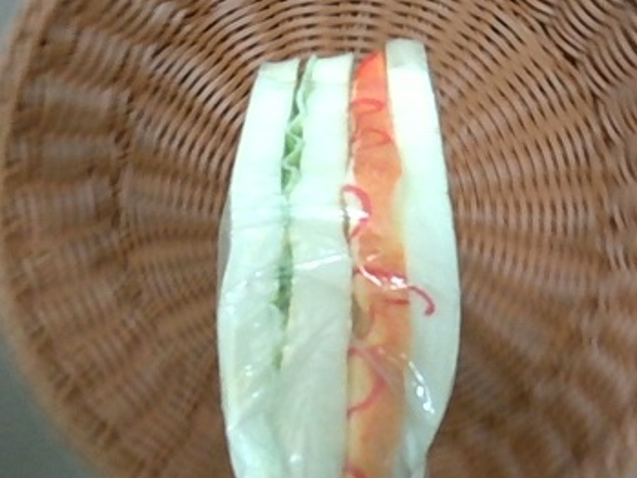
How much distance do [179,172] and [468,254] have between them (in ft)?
0.430

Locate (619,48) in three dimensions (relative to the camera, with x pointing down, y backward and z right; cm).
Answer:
(-7.2, -25.8, 11.3)

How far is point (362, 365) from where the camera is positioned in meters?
0.136

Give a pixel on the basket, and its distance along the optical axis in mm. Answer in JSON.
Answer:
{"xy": [566, 81], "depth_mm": 284}

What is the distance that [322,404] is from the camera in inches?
5.20

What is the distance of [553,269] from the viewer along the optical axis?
0.290 m

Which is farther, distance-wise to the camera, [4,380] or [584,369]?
[4,380]

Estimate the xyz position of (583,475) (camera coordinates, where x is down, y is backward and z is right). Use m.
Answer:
(0.089, -0.255, 0.099)

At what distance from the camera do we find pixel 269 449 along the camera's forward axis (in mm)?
129

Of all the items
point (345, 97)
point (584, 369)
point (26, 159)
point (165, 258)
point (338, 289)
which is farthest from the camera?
point (165, 258)

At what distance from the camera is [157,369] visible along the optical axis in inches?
12.66

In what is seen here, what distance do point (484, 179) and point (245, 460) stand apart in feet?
0.622

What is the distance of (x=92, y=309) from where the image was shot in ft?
1.037

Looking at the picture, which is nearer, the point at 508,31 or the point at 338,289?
the point at 338,289

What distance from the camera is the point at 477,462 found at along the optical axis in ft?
0.949

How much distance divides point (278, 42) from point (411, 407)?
0.208 meters

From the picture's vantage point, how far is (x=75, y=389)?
0.301 meters

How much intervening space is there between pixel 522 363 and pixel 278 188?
0.182 metres

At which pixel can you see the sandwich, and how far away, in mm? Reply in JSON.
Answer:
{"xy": [331, 334], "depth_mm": 139}
